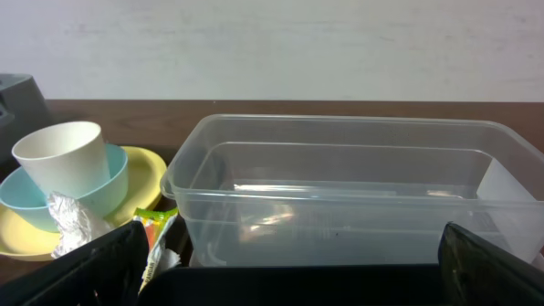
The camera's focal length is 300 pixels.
Looking at the image, are the gripper's fingertips to the left or to the right of the plain round white cup at (66, 141)?
Answer:
Right
Hey, are your fingertips off to the left of the yellow plate at (29, 243)? Return a boolean.
Answer:
False
Is the white tissue at (82, 226) close enough for the gripper's fingertips, given they can travel 400 millimeters at most? Return a boolean.
Answer:
True
in the photo, does the white tissue at (82, 226) have to go down or up to get to the plain round white cup at (66, 141)?
Answer:
Up
When the plain round white cup at (66, 141) is moved to the yellow plate at (29, 243), is the motion up or down in the image?
Answer:
Down
